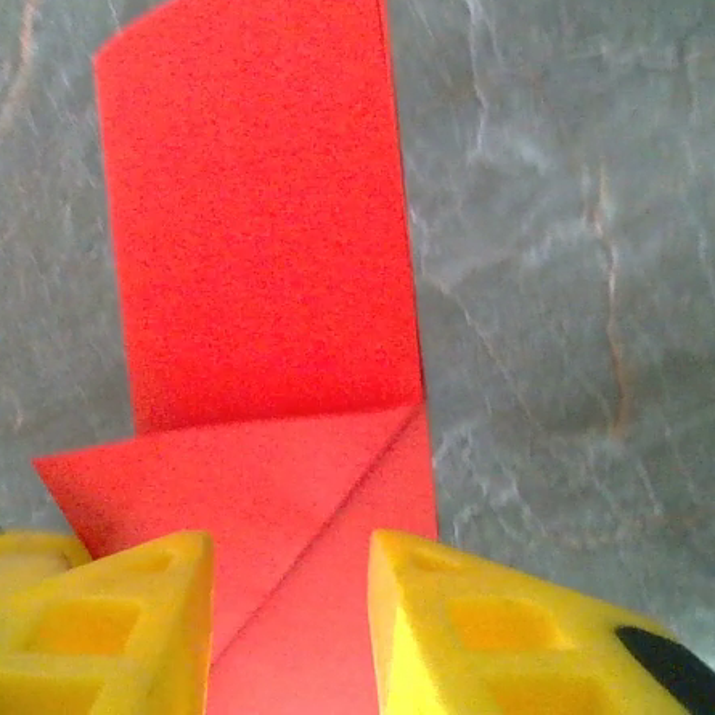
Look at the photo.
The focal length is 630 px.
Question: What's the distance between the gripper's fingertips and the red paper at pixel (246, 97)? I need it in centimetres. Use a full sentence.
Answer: The separation between the fingertips and the red paper at pixel (246, 97) measures 10.4 cm.

